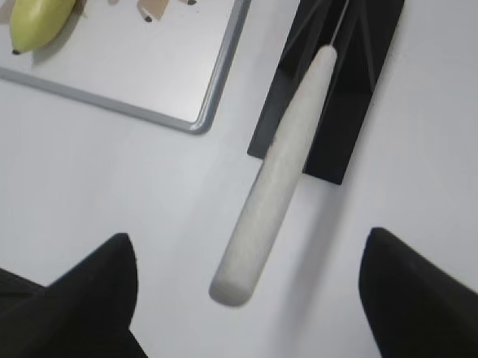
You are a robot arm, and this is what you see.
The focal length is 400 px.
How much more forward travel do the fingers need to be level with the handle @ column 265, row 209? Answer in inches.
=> 2.0
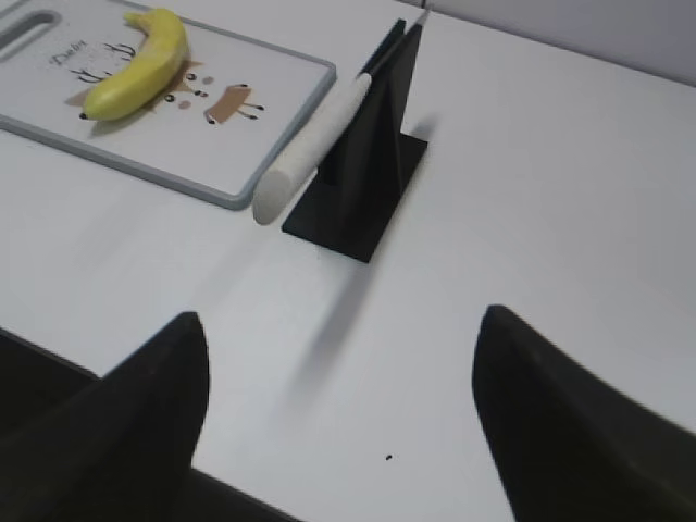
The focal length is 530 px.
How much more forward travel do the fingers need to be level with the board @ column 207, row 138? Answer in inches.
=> 15.1
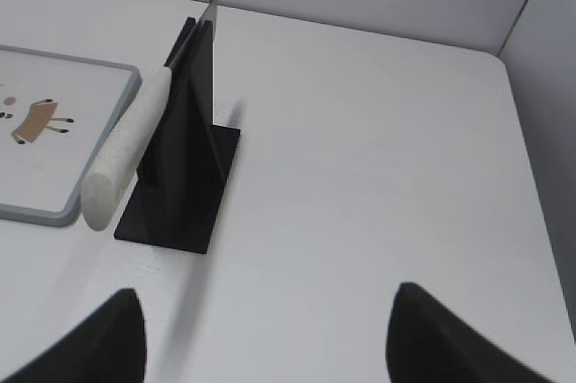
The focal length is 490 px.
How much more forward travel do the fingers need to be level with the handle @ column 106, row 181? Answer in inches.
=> 5.8
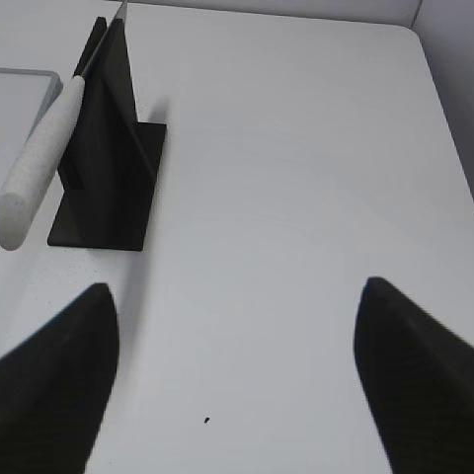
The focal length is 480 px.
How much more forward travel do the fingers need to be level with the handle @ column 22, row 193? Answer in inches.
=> 5.3
